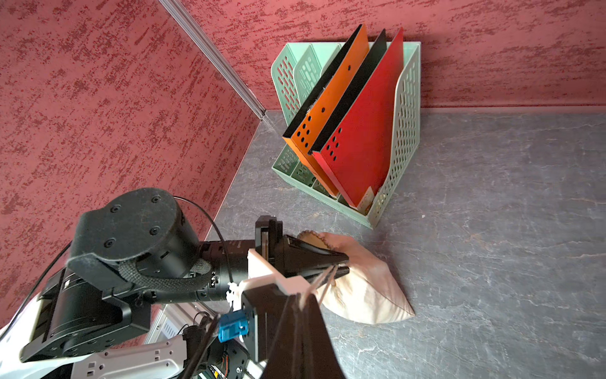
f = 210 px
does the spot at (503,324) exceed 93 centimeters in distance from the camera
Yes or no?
No
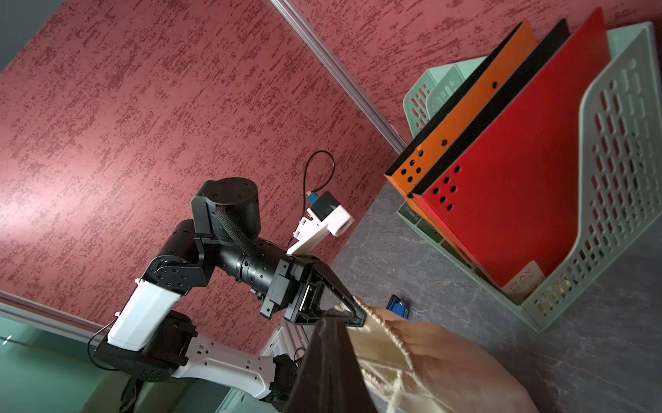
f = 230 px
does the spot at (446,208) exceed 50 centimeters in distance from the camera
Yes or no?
No
